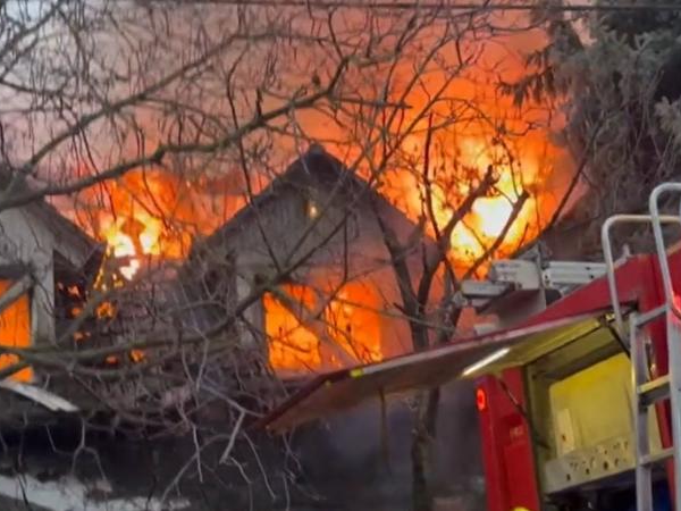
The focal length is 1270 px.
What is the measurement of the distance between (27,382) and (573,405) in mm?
8875

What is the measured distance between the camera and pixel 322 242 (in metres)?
9.30

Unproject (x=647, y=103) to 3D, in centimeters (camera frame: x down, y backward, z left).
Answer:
(-147, -1228, -297)

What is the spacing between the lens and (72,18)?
8.48 m

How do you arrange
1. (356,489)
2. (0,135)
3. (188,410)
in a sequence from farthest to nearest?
(356,489) → (188,410) → (0,135)

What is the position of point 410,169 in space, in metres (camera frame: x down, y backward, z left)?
(-0.77, -11.37, -0.62)

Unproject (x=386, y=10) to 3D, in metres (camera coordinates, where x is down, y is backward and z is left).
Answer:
(-1.90, -9.88, -0.36)

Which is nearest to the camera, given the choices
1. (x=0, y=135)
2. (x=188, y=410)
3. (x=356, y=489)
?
(x=0, y=135)

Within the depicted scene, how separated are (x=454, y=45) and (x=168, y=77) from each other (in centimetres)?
315

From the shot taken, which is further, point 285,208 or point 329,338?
point 285,208

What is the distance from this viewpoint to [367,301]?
13.1m

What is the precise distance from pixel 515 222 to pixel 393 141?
124 inches

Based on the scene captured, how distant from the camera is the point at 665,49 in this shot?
1217 cm

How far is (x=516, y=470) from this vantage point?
15.0ft

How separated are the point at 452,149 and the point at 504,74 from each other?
200 cm

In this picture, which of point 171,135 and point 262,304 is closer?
point 171,135

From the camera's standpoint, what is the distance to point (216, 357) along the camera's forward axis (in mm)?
9164

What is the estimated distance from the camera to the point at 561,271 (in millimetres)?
4855

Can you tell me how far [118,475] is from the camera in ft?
39.7

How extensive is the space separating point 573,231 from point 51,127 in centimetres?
588

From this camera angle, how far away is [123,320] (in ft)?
32.8

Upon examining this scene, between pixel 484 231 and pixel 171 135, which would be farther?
pixel 484 231

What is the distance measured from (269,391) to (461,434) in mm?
2803
